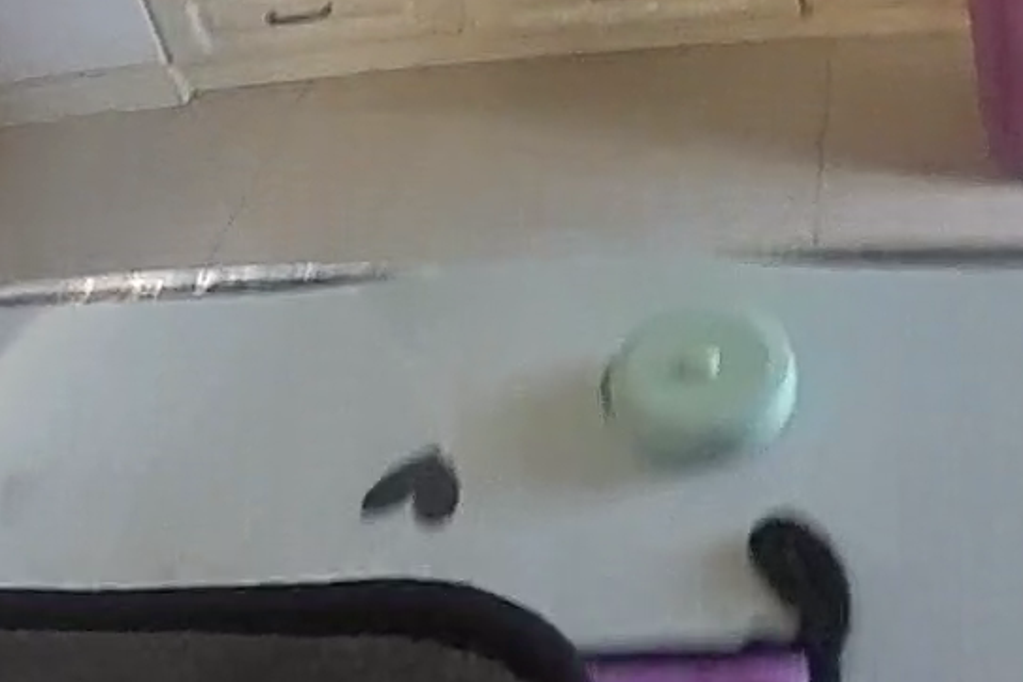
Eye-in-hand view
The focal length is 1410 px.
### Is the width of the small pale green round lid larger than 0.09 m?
No.

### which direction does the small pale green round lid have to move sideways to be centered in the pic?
Left.

